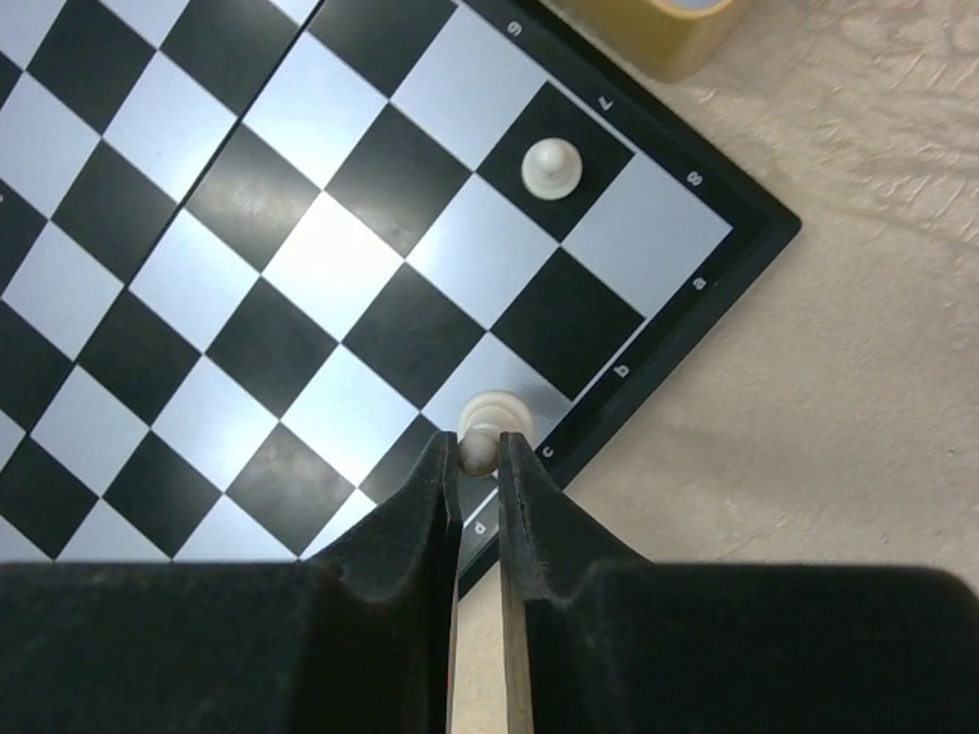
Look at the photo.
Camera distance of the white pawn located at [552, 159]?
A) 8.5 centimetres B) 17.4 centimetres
B) 17.4 centimetres
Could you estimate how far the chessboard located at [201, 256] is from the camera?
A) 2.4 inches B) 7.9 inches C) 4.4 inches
B) 7.9 inches
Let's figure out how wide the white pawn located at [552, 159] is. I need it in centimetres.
1.6 centimetres
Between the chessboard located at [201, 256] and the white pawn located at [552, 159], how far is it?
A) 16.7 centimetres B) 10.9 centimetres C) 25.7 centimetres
B) 10.9 centimetres
